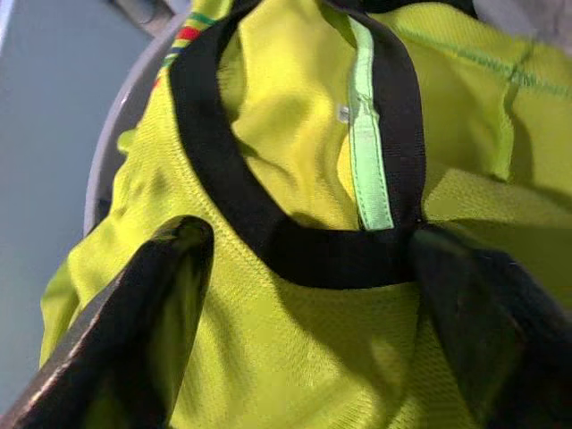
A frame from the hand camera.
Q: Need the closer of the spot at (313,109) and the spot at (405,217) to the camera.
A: the spot at (405,217)
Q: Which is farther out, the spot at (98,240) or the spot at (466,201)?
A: the spot at (98,240)
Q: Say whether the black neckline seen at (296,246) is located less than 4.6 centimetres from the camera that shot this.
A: no
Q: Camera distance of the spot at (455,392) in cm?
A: roughly 8.9 centimetres
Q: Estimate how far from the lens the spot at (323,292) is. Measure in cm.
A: roughly 10.3 centimetres
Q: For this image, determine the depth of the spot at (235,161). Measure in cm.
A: roughly 12.5 centimetres
